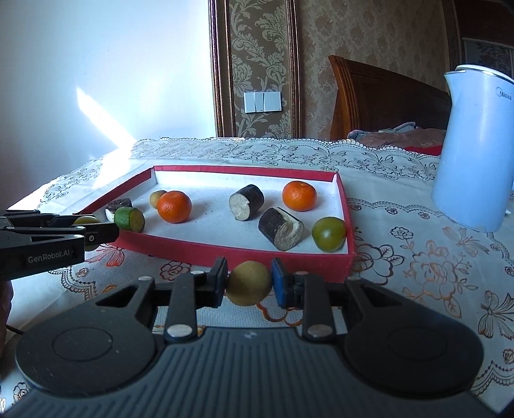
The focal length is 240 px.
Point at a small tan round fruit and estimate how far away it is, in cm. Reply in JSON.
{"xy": [248, 287], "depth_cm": 12.2}
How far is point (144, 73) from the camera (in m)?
0.793
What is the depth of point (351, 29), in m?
1.033
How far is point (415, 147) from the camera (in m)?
0.952
